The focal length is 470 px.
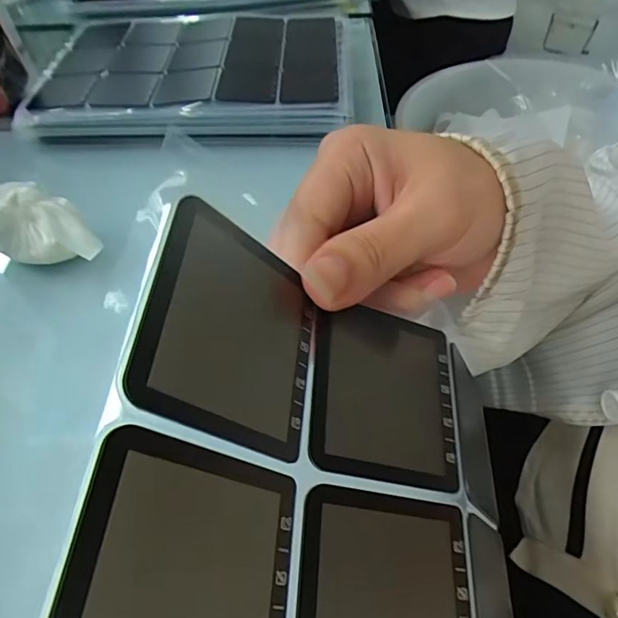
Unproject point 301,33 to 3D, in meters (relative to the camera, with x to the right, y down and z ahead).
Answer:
(-0.006, -0.273, 0.484)

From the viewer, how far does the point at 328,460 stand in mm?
125

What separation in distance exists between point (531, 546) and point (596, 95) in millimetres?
819

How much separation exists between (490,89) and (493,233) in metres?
0.900

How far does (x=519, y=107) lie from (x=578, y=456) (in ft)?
2.693

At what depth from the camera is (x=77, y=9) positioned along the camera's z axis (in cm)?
55.6

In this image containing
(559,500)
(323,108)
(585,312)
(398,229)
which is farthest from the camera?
(323,108)

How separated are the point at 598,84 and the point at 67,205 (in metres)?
0.894

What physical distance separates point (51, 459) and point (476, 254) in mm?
1291

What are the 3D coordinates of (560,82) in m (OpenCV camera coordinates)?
(0.473, -0.423, 0.884)

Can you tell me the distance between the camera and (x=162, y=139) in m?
0.409

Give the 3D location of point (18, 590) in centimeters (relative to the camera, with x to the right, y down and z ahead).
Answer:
(-66.9, 65.1, 110.1)

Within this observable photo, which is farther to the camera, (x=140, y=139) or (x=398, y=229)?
(x=140, y=139)

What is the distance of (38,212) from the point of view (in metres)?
0.312

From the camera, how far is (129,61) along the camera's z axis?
497 mm

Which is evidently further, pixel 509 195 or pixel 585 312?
pixel 585 312

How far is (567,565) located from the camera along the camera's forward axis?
0.265 metres

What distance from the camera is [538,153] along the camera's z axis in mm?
180

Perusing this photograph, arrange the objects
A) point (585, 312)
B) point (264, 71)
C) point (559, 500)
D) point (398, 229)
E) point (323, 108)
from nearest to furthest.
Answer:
point (398, 229) → point (585, 312) → point (559, 500) → point (323, 108) → point (264, 71)

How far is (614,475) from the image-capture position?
273 millimetres

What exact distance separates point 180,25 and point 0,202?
0.308 meters

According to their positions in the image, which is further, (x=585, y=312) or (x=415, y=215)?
(x=585, y=312)

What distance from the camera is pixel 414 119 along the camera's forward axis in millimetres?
915
